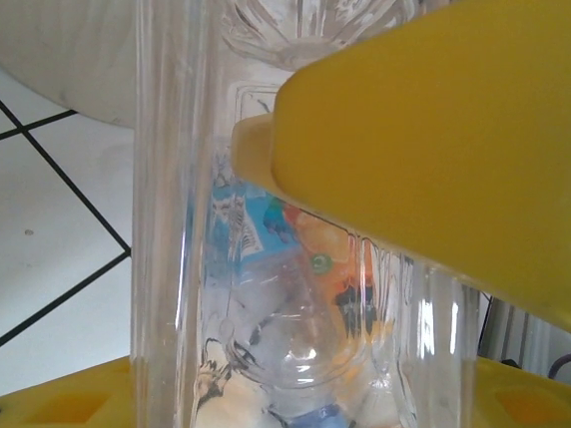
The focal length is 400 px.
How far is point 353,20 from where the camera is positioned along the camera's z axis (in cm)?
12.1

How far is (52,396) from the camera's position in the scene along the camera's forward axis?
6.9 cm

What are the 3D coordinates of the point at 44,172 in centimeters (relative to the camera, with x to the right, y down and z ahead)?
(-14.8, -2.6, 24.2)

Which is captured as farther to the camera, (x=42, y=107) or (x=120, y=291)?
(x=42, y=107)

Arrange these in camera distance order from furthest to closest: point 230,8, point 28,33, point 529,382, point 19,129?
point 19,129 > point 28,33 > point 230,8 > point 529,382

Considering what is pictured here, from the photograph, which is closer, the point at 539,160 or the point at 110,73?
the point at 539,160

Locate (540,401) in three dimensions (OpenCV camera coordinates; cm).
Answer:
(4.5, 3.3, 6.8)

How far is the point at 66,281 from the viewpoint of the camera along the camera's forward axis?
22.3 cm

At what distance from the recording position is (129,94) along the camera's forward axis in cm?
25.6

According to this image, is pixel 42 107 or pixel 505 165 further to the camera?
pixel 42 107

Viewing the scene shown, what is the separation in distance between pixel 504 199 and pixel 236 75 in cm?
10.0

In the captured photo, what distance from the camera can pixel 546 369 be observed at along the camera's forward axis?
485mm

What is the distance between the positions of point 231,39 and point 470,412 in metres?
0.113

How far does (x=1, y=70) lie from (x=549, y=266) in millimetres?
315

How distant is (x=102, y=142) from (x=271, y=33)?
19.5 centimetres

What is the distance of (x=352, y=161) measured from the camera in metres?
0.046

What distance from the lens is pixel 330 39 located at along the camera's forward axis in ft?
0.396

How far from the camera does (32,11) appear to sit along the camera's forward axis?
21.1 centimetres

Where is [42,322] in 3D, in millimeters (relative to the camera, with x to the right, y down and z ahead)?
(-129, 58, 208)

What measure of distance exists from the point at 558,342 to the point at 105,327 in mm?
585

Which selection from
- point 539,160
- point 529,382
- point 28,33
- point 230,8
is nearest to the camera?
point 539,160

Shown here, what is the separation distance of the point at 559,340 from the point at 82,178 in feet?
2.033

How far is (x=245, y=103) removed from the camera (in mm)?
122
